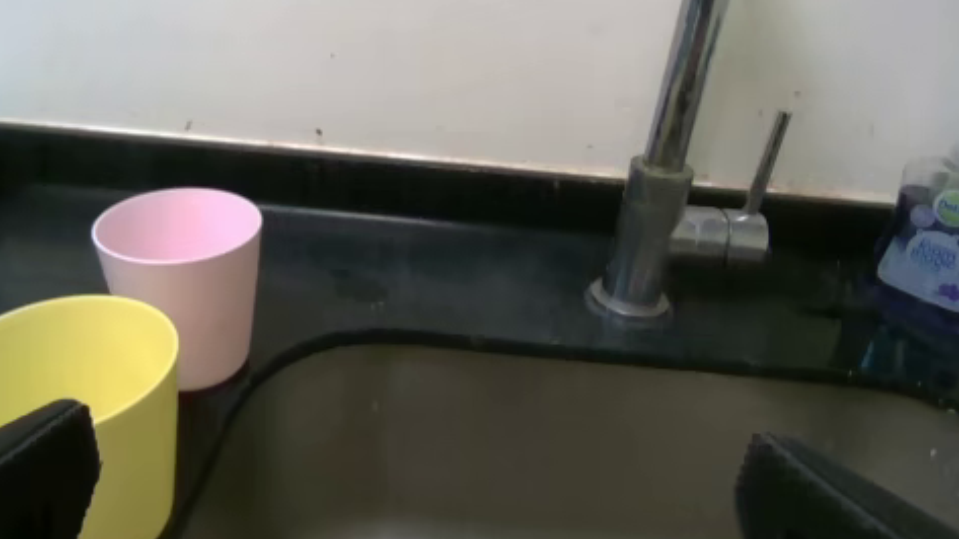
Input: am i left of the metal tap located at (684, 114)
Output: Yes
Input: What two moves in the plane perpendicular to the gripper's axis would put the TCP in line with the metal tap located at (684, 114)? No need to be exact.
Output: Right 14 centimetres; down 5 centimetres
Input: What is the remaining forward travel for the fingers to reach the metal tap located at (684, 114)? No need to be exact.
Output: 29 centimetres
